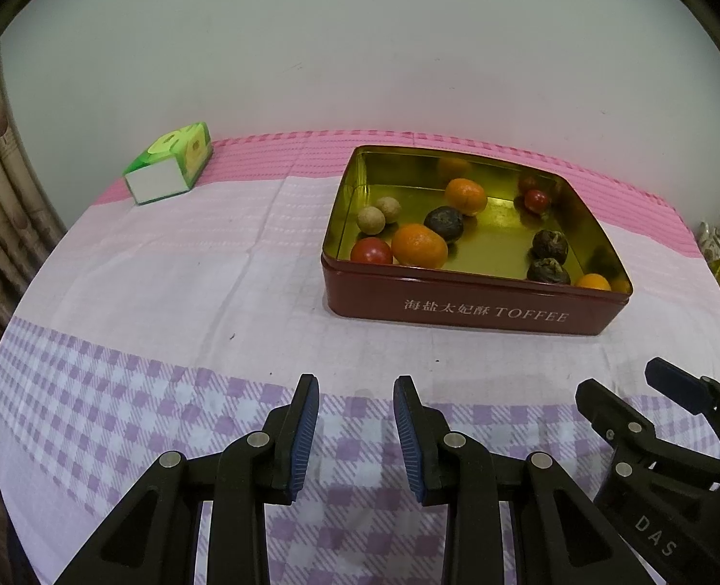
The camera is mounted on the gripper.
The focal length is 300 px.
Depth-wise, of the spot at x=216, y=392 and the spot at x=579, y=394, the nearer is the spot at x=579, y=394.
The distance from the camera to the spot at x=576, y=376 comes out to 0.167m.
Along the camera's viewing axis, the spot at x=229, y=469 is 0.061m out.
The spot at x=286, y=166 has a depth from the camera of 0.356m.
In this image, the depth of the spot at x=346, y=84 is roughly 0.369m.
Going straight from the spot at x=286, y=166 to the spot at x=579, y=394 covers 0.384m.
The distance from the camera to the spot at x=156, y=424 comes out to 0.150m.
